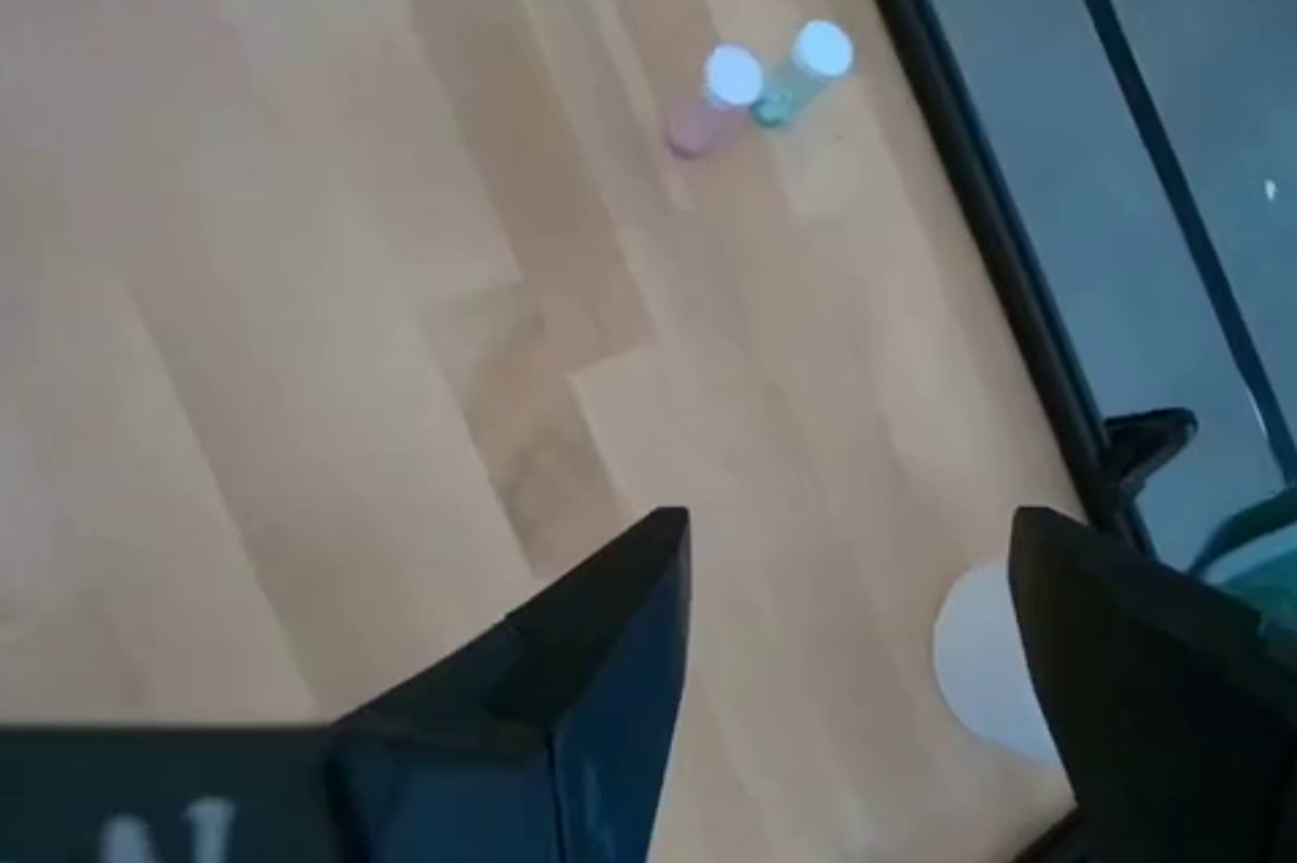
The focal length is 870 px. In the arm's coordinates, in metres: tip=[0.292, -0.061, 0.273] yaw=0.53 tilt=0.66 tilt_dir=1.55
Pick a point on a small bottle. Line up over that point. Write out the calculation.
Small bottle: at (821, 57)
Going straight down, the gripper lands at: (528, 578)
Offset right in the image ≈ 0.106 m
Offset up in the image ≈ 0.229 m
Image right, in the arm's axes = (cos(yaw), sin(yaw)) = (cos(0.53), sin(0.53)) = (0.863, 0.506)
Image up, in the arm's axes = (-sin(yaw), cos(yaw)) = (-0.506, 0.863)
Move = offset right * image right + offset up * image up = 0.106 * (0.863, 0.506) + 0.229 * (-0.506, 0.863) = (-0.024, 0.251) m
Target = tip + move = (0.292, -0.061) + (-0.024, 0.251) = (0.268, 0.190) m
Distance to move = sqrt((-0.024)^2 + 0.251^2) = 0.252 m
Lined up already (within 0.02 m)? 0.252 >= 0.02, so no
